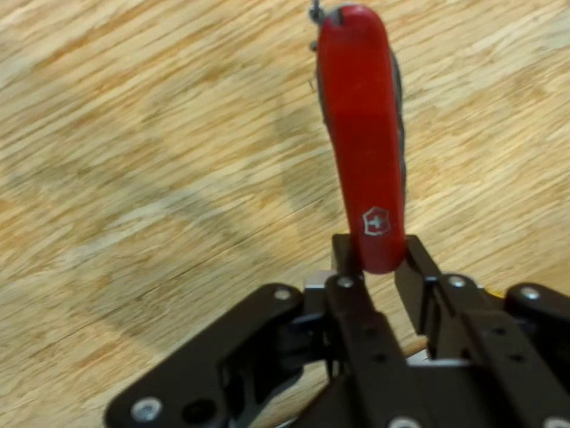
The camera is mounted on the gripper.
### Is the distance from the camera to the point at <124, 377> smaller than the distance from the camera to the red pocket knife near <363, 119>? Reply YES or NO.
NO

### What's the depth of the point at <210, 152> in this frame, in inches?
It's about 8.0 in away.

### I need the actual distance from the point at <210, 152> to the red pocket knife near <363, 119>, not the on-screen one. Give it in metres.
Around 0.105 m, point to point.

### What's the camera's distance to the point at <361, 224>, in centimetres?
14.1 cm or so.

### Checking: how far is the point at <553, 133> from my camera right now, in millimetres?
The camera is 239 mm from the point at <553, 133>.

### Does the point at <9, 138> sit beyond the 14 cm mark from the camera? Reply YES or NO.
YES

